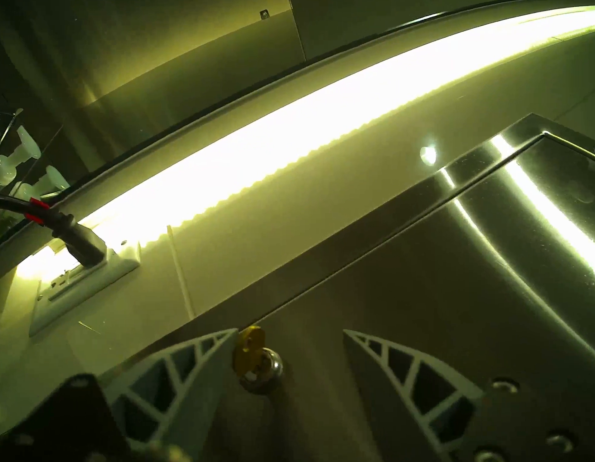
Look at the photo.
point (325,73) rearward offset from point (447,262): 14.5 centimeters
the small brass-gold round-headed key at pixel (247,347) z-depth: 12.0 centimeters
measured depth of point (245,95): 27.1 centimeters
point (304,185) compared to point (154,45), nearer: point (304,185)
dist the small brass-gold round-headed key at pixel (247,347) to point (245,95): 23.3 centimeters
point (325,73) distance from point (304,185): 13.2 centimeters
estimated depth of point (390,261): 15.6 centimeters
